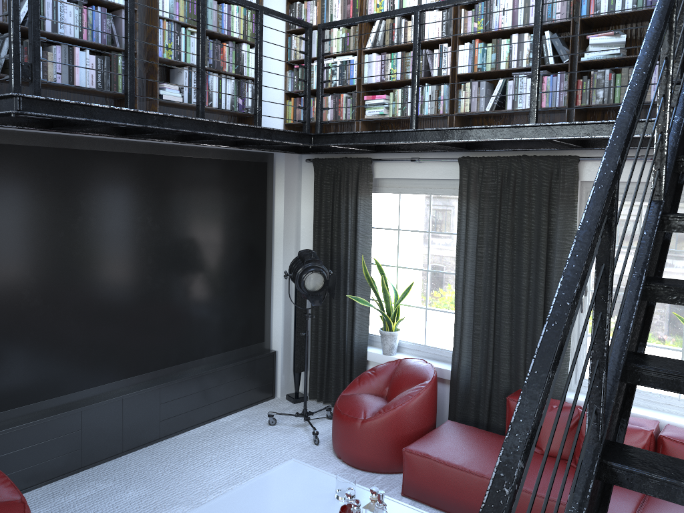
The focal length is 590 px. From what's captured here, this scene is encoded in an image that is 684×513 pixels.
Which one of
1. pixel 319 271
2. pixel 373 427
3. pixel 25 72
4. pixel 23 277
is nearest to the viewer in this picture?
pixel 25 72

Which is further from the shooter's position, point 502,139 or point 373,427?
point 373,427

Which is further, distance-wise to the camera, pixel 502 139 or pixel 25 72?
pixel 502 139

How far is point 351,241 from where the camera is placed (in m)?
5.42

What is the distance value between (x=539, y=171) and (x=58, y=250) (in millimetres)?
3504

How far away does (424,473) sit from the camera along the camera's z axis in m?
3.94

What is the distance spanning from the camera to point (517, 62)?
429 cm

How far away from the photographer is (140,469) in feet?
14.3

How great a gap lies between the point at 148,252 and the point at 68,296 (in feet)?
2.33

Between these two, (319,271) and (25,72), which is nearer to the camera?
(25,72)

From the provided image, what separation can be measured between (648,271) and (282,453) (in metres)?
3.70

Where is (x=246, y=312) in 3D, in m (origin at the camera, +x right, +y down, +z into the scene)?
(-0.90, 0.76, 5.62)

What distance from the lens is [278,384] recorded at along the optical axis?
5.92 metres

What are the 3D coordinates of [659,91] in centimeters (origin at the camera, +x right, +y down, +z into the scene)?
(89, -39, 166)

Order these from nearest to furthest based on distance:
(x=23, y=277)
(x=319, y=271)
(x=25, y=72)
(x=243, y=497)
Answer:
(x=25, y=72) < (x=243, y=497) < (x=23, y=277) < (x=319, y=271)

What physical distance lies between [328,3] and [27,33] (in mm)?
2622

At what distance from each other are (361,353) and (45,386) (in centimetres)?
261

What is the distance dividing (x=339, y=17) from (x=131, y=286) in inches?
114

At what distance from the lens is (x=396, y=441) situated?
435cm

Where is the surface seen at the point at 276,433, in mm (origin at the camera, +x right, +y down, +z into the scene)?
(-556, 1716, 5051)

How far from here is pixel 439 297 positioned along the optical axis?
5.22 meters

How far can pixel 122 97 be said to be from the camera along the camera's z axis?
13.6 ft

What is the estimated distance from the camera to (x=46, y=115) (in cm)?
296
